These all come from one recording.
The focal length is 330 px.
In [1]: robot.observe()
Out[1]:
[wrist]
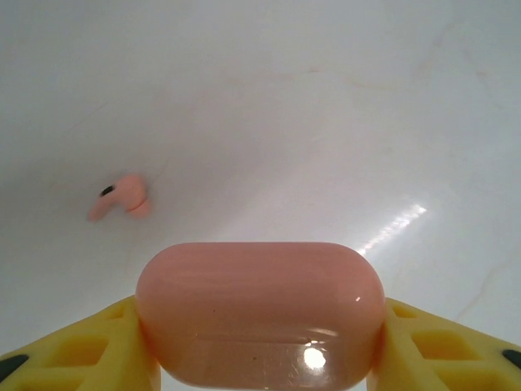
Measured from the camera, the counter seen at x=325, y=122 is 0.185 m away.
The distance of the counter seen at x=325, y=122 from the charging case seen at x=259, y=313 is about 0.139 m.
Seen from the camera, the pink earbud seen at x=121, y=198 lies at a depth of 0.156 m.
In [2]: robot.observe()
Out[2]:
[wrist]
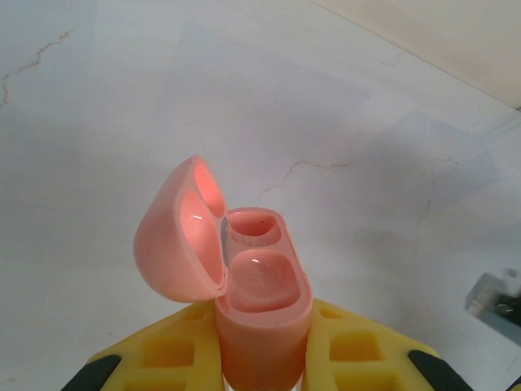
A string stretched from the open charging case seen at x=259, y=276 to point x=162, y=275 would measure 0.024 m.
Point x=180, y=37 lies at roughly 0.302 m from the camera.
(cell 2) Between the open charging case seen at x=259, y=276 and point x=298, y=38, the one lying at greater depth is point x=298, y=38.
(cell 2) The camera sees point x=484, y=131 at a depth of 0.579 m.
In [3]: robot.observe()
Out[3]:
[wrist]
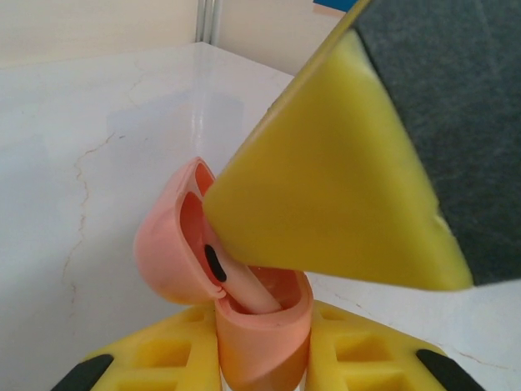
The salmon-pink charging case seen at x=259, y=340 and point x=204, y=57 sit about 0.657 m from each other.
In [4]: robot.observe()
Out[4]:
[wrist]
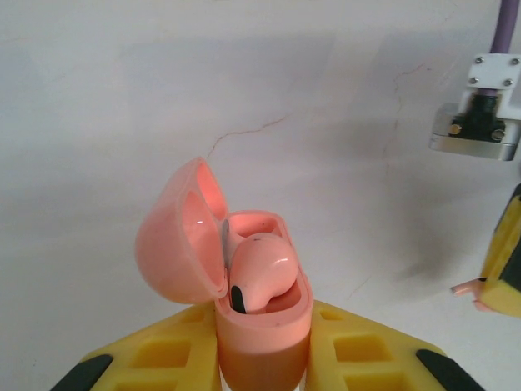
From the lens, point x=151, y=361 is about 0.070 m away.
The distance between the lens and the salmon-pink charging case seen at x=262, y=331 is 0.066 m.
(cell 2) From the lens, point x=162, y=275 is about 0.065 m away.
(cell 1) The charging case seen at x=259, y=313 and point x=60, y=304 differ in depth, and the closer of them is the charging case seen at x=259, y=313.
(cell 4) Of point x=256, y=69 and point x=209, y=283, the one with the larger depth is point x=256, y=69.
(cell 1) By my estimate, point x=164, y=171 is 0.172 m from the camera.
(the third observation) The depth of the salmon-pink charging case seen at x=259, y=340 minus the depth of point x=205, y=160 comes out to -0.282 m.
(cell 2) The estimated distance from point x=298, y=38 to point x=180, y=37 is 0.164 m.
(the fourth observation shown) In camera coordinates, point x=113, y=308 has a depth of 0.200 m.
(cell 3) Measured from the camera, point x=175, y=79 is 0.510 m away.
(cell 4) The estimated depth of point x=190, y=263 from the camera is 0.067 m.
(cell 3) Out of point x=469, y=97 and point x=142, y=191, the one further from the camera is point x=142, y=191.
